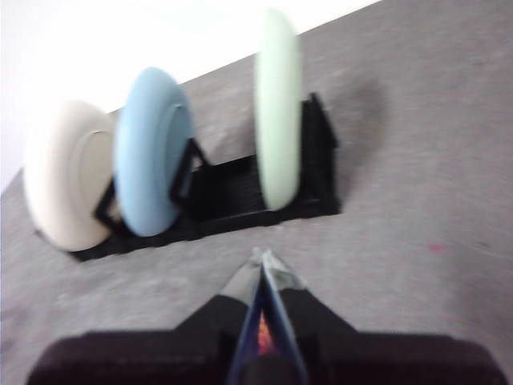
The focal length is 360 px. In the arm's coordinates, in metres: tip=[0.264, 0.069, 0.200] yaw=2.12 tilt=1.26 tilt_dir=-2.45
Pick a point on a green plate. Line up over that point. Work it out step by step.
Green plate: at (276, 108)
Going straight down, the gripper lands: below the picture
Offset right in the picture ≈ -0.001 m
Offset up in the picture ≈ 0.166 m
Picture right, in the arm's axes = (cos(yaw), sin(yaw)) = (cos(2.12), sin(2.12)) = (-0.522, 0.853)
Picture up, in the arm's axes = (-sin(yaw), cos(yaw)) = (-0.853, -0.522)
Move = offset right × picture right + offset up × picture up = -0.001 × (-0.522, 0.853) + 0.166 × (-0.853, -0.522) = (-0.141, -0.088) m
Target = tip + move = (0.264, 0.069) + (-0.141, -0.088) = (0.123, -0.019) m
Distance to move = √((-0.141)² + (-0.088)²) = 0.166 m
Lined up before moving (within 0.02 m)? 0.166 ≥ 0.02, so no
